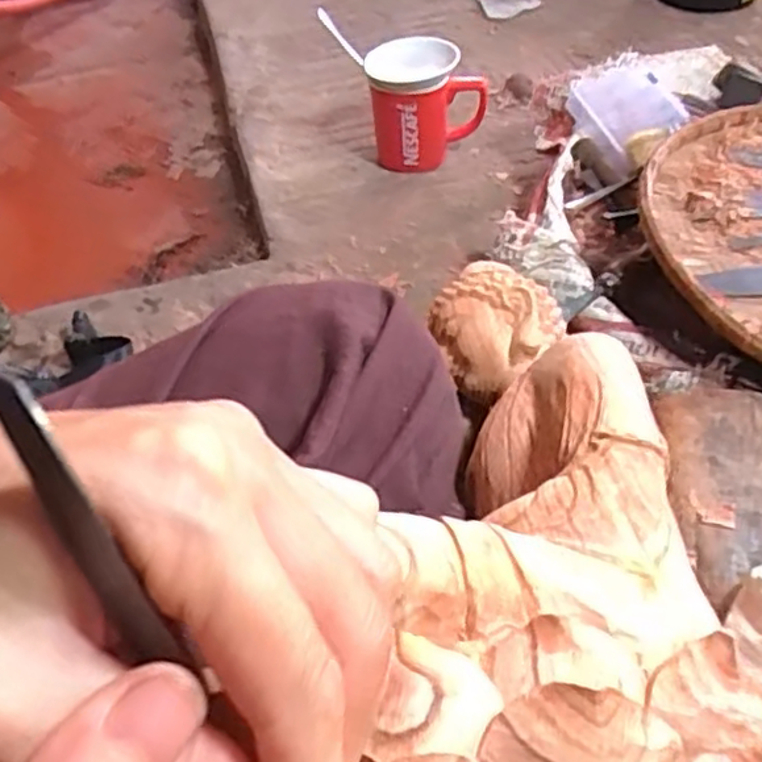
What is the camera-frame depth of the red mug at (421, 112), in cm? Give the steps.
Edges: (424, 35), (424, 172)
Physical size across the view ≈ 13.3 cm
Size in pixels = 172 - 35 = 137 px
Focal length ≈ 790 px
Depth = focal length · physical size / size in pixels = 790 · 13.3 / 137 = 76.7 cm
